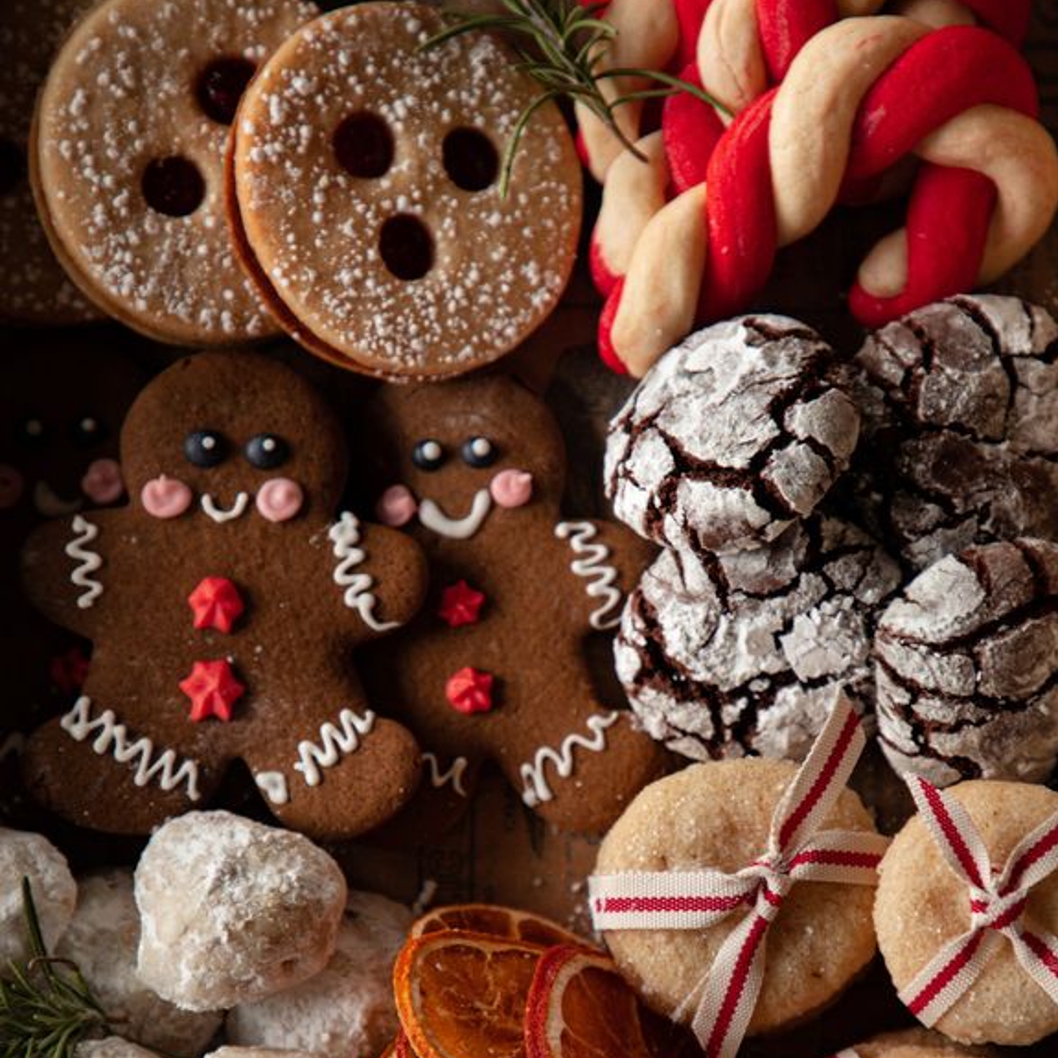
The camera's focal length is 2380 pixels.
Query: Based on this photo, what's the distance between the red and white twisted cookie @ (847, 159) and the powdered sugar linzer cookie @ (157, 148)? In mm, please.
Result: Around 128 millimeters.
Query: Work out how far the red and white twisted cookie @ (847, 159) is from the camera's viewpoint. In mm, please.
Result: About 417 millimeters.
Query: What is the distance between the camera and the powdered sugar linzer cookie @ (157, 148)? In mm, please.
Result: 438 millimeters.
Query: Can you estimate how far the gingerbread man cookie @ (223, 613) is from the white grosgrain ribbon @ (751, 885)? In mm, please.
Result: approx 111 millimeters
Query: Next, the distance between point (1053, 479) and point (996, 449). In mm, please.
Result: It comes to 12 millimeters.
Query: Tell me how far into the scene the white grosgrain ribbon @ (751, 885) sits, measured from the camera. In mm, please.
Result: Close to 411 millimeters.
